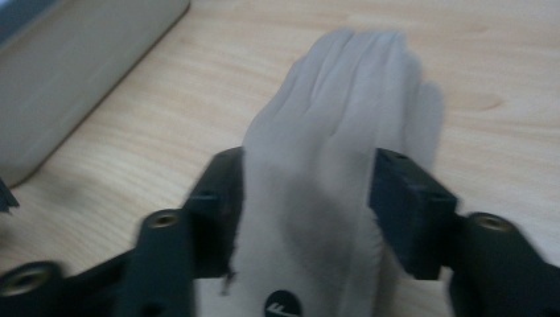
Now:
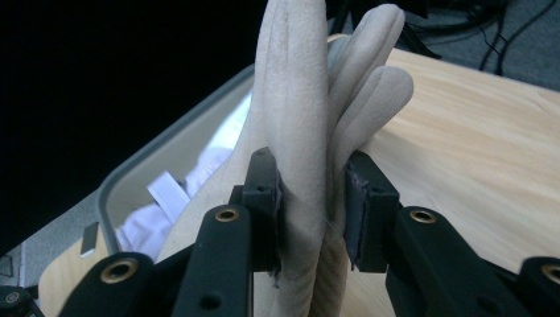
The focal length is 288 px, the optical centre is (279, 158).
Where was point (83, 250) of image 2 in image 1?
out of view
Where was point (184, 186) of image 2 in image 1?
out of view
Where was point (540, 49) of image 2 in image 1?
out of view
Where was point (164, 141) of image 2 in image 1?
out of view
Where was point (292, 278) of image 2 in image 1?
moved
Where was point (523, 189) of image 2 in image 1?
out of view
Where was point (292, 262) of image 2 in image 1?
moved
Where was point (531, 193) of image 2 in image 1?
out of view
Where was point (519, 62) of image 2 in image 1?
out of view
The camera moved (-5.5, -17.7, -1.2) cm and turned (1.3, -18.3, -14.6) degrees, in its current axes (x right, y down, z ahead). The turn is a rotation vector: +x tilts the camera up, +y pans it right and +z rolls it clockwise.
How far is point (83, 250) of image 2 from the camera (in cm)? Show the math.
Same point in image 1: out of view, so can't triangulate
Estimated depth ≈ 39.7 cm
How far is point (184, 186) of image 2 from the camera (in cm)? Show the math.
Same point in image 1: out of view, so can't triangulate
Estimated depth ≈ 29.3 cm
